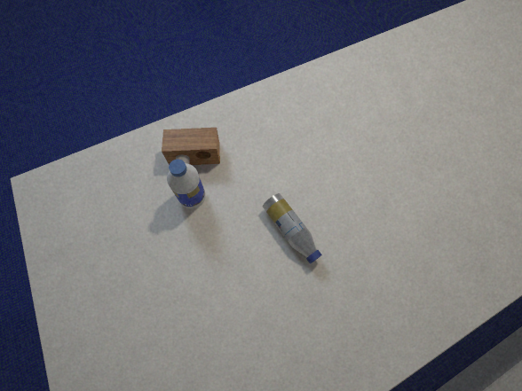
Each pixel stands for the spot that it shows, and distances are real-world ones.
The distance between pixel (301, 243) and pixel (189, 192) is 0.239 meters.
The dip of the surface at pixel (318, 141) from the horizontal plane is 0°.
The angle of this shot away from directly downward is 22°.
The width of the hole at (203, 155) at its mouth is 0.034 meters.
